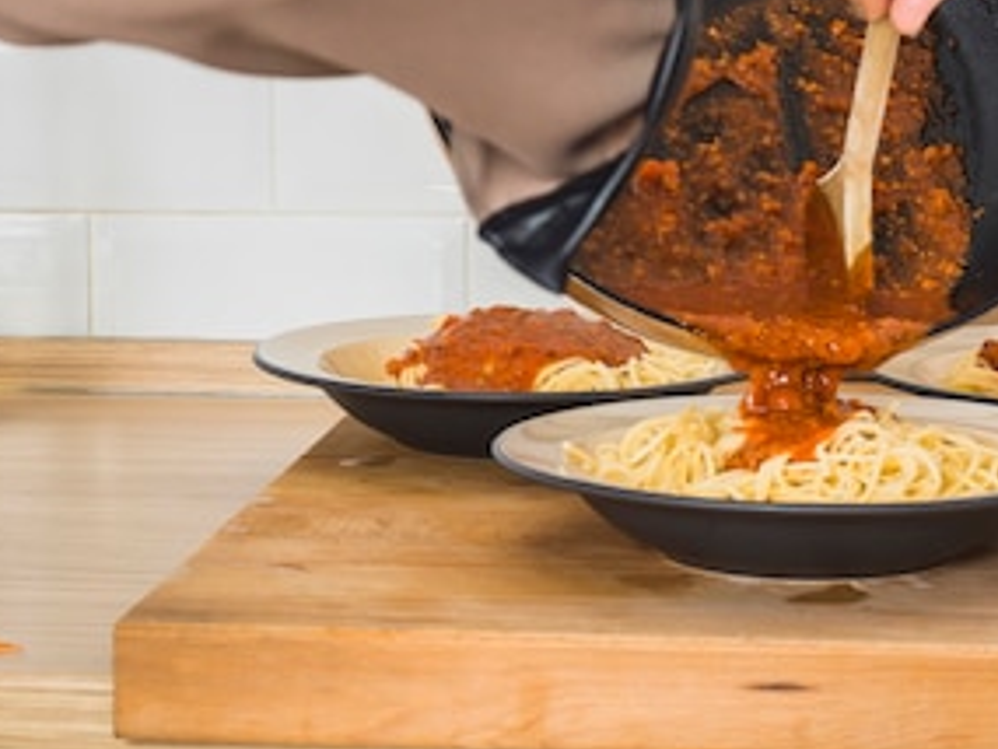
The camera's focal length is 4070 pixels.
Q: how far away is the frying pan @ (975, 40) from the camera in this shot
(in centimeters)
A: Roughly 190.4 cm.
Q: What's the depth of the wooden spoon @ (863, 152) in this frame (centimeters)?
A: About 169.5 cm.
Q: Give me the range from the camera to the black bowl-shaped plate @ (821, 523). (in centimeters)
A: It's about 161.6 cm away.
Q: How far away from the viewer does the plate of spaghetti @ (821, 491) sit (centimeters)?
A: 168.0 cm, roughly.
